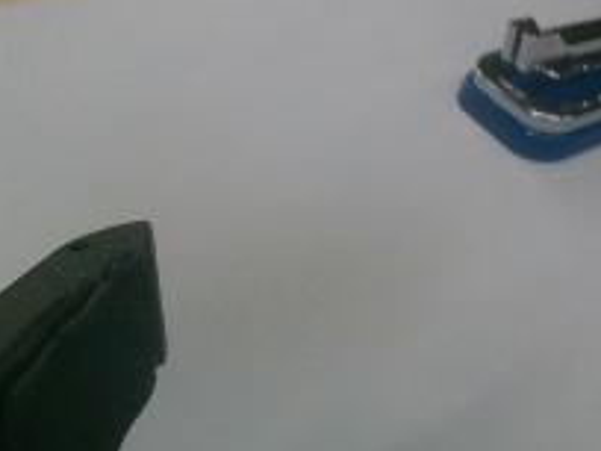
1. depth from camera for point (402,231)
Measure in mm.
207 millimeters.
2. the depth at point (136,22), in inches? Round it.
12 inches.
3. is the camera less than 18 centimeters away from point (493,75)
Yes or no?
No.
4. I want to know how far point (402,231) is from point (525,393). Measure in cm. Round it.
7 centimeters.
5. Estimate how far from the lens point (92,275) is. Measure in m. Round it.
0.08 meters.
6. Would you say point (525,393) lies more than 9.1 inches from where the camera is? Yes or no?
No.
